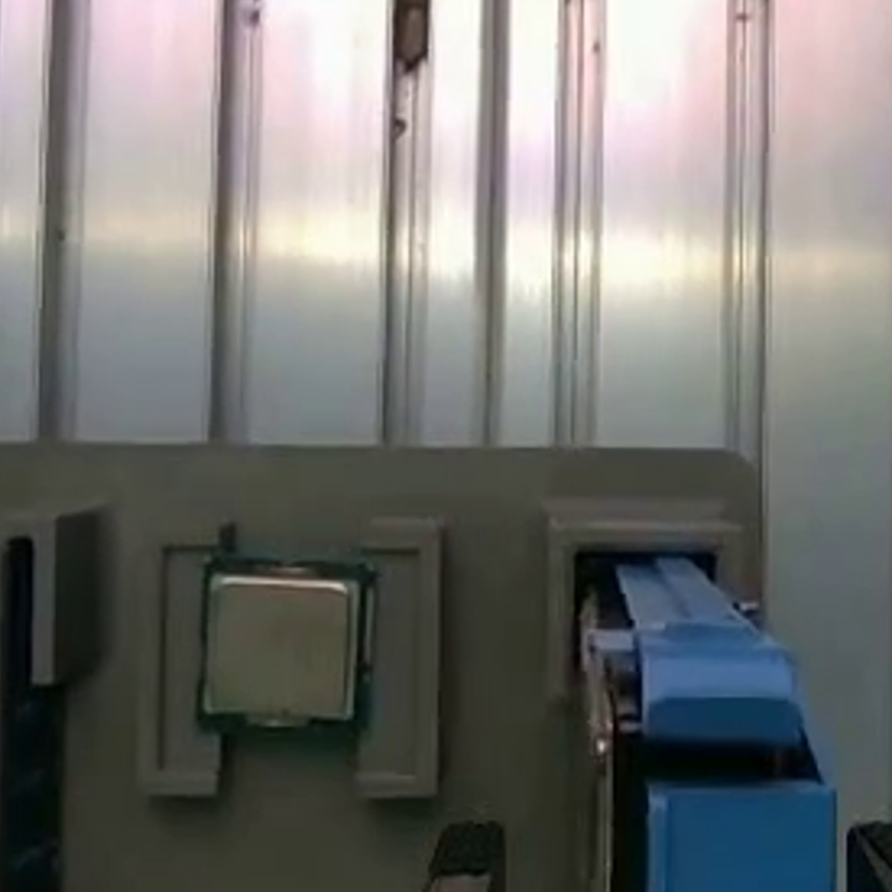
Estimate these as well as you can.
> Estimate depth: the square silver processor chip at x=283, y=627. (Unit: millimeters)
275
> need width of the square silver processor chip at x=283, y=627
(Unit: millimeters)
33
